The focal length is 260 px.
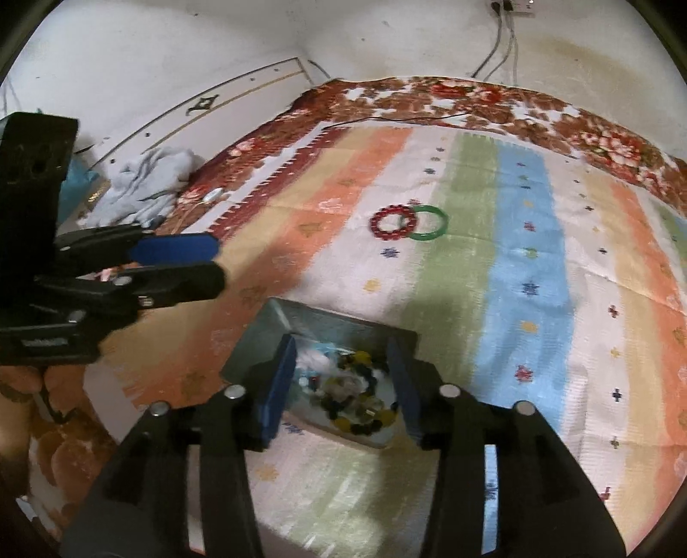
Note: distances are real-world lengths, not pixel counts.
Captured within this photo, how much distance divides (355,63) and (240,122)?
596 mm

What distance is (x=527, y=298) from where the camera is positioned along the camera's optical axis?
25.6cm

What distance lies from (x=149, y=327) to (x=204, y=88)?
0.89 m

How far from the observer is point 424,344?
25.3 centimetres

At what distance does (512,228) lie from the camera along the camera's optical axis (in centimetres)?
32.9

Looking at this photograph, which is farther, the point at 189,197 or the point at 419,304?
the point at 189,197

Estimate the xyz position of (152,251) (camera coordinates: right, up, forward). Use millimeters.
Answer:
(-113, 15, 126)

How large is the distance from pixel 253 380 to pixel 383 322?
0.687ft

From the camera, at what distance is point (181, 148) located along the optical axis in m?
0.63

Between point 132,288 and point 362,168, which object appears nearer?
point 132,288

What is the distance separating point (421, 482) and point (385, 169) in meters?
0.50

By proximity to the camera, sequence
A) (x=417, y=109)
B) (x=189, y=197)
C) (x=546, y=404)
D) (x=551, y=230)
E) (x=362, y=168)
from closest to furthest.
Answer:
1. (x=546, y=404)
2. (x=551, y=230)
3. (x=362, y=168)
4. (x=189, y=197)
5. (x=417, y=109)

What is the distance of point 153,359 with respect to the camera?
0.28 m

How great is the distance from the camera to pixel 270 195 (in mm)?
507

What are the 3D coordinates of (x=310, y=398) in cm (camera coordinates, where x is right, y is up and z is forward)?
(-3.2, -11.5, 23.3)

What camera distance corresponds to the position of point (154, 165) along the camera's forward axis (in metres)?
0.53

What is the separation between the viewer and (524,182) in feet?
1.31
